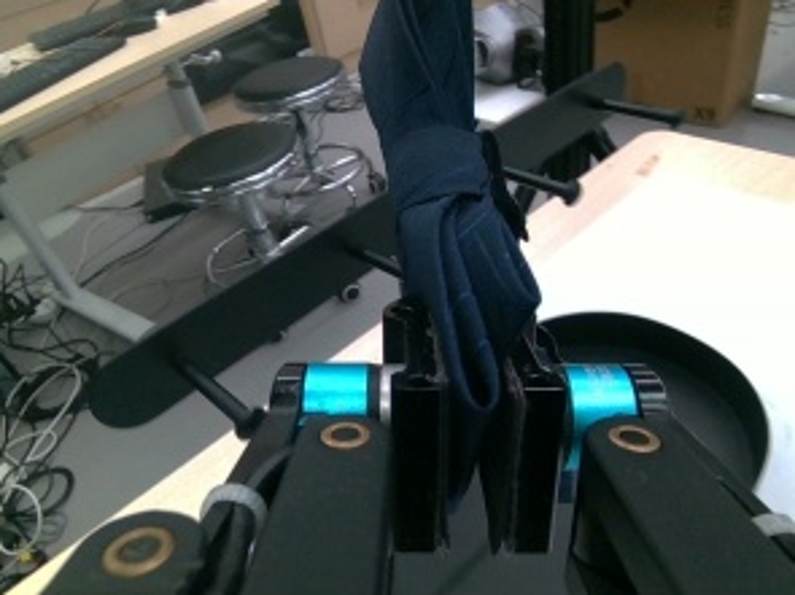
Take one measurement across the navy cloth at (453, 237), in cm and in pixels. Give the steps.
Actual span ~ 1.9 cm
Endpoints: (403, 249), (511, 225)
Span in the image = sqrt((511 - 403)**2 + (249 - 225)**2) = 111 px
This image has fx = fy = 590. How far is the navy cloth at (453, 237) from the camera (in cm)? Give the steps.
Distance = focal length * actual span / span in the image = 590 * 1.9 / 111 = 10.1 cm
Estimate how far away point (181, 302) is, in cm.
162.1
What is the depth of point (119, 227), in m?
2.031
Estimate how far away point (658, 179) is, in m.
0.545
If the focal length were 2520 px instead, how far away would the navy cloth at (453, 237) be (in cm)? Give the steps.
Distance = focal length * actual span / span in the image = 2520 * 1.9 / 111 = 43.1 cm
